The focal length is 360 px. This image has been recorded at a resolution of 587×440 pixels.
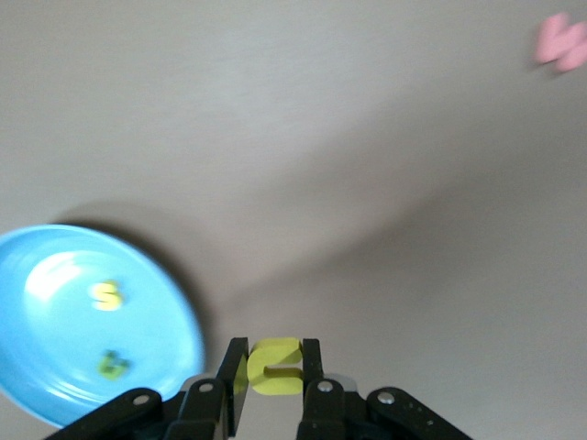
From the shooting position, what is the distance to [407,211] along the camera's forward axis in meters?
0.257

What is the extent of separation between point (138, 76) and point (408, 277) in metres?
0.245

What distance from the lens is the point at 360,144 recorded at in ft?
0.810

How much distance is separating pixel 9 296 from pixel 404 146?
0.340 metres

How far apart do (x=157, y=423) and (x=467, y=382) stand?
10.65 inches

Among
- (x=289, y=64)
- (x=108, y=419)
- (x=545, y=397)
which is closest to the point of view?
(x=108, y=419)

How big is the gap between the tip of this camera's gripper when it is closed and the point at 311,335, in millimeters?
133

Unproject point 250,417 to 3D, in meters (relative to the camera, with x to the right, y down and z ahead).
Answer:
(-0.041, 0.176, 0.320)

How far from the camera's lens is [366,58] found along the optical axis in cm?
23.1

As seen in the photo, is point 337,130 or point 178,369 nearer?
point 337,130

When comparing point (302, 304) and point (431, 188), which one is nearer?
point (431, 188)

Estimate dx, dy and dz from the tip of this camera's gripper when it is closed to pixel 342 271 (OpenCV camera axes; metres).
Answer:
(0.046, -0.025, 0.110)

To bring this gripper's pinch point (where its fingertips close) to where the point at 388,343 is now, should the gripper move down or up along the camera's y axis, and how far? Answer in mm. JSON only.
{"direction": "down", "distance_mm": 35}

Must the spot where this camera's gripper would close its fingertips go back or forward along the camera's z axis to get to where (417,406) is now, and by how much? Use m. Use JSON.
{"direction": "back", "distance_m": 0.059}

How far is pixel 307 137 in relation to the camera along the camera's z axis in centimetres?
24.9

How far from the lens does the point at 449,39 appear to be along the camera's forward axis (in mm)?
224

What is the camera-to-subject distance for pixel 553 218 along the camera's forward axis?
9.80 inches

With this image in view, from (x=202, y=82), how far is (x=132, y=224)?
0.398ft

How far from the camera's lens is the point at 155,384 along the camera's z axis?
31.0 cm

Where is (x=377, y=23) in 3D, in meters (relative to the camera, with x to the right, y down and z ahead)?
(0.052, -0.128, 0.225)

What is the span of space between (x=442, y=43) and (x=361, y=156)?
3.39 inches

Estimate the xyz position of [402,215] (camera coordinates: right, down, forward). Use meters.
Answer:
(0.077, -0.006, 0.258)

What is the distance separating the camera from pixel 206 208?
0.269 meters

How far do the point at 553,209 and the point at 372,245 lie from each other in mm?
128

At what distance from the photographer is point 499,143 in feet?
0.782

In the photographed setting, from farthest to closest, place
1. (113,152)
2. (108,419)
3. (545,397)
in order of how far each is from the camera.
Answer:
(545,397) > (113,152) > (108,419)
